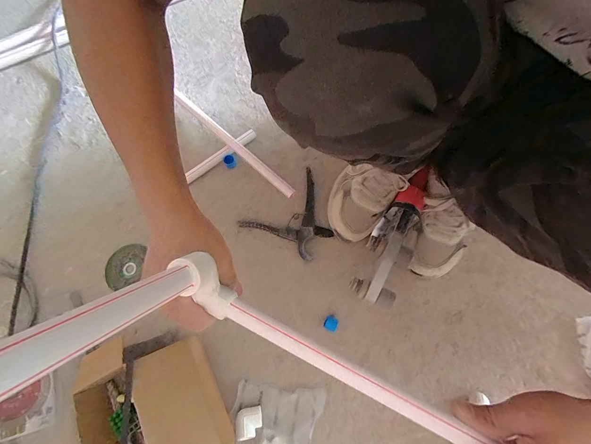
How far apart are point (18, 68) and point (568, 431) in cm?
108.7

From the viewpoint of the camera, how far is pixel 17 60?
25.30 inches

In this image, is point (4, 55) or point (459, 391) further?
point (4, 55)

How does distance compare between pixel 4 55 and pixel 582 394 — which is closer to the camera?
pixel 582 394

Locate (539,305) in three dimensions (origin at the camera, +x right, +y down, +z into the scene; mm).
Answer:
(455, 156, 518)

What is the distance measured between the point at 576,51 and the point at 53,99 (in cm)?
88.6

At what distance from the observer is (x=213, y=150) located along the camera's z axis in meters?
0.603

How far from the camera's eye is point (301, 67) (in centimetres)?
13.5

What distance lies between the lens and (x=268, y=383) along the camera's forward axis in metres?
0.489

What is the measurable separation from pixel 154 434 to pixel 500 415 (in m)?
0.445

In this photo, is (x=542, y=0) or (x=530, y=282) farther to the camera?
(x=530, y=282)

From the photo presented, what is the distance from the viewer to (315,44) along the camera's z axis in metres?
0.125

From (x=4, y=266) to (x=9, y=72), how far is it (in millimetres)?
457

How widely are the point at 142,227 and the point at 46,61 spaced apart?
48.7cm

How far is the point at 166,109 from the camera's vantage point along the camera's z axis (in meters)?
0.271

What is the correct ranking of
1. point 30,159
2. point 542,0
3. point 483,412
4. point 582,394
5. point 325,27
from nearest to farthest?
point 325,27 < point 542,0 < point 483,412 < point 582,394 < point 30,159

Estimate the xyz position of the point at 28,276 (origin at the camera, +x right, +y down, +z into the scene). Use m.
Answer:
(-0.504, 0.103, 0.522)

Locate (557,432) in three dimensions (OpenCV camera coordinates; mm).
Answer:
(198, 159, 210)

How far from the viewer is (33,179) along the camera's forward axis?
581 mm

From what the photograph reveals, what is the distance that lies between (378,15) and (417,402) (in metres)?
0.287

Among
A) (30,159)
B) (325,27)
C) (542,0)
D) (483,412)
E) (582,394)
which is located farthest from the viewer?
(30,159)

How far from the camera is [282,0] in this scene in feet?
0.405

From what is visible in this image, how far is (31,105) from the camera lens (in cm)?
63.0
